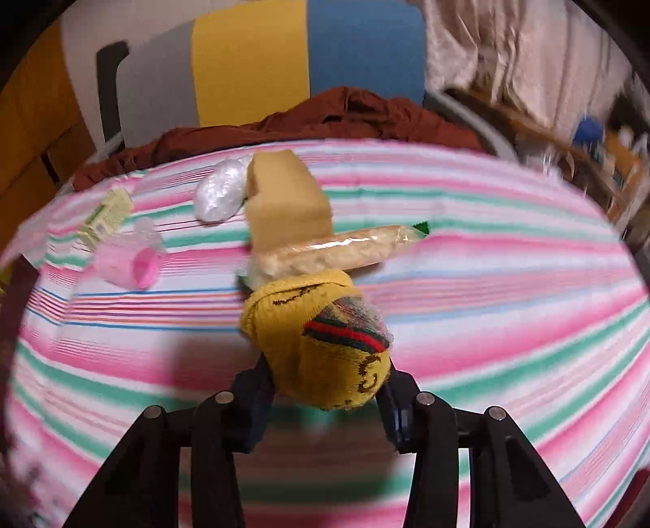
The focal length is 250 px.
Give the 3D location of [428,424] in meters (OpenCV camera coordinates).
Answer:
(0.032, 0.043, 0.063)

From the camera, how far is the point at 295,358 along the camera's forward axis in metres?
0.090

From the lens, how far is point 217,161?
10.43 inches

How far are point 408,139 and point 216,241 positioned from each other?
1.395 ft

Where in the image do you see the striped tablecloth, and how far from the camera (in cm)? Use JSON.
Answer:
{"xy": [508, 293], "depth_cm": 15.6}

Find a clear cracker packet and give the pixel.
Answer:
[337, 250]

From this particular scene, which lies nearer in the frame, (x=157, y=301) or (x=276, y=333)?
(x=276, y=333)

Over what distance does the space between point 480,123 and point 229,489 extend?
70.0 centimetres

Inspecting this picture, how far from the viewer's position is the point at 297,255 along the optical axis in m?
0.121

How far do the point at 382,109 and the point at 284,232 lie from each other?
0.411 m

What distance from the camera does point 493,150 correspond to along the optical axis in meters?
0.365

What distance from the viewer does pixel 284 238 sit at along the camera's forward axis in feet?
0.511

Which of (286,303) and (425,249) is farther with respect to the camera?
(425,249)

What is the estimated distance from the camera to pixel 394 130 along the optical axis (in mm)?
408

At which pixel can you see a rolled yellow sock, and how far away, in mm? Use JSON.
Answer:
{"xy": [325, 337], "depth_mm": 84}

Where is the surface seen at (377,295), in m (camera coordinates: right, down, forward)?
(0.034, 0.007, 0.158)

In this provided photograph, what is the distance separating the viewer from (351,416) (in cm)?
11.7

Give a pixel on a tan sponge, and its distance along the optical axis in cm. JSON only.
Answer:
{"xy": [289, 199], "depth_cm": 14.7}

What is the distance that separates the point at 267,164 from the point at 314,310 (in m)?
0.123

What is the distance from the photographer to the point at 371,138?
390mm

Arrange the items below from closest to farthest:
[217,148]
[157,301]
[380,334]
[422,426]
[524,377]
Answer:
[422,426] → [380,334] → [524,377] → [157,301] → [217,148]
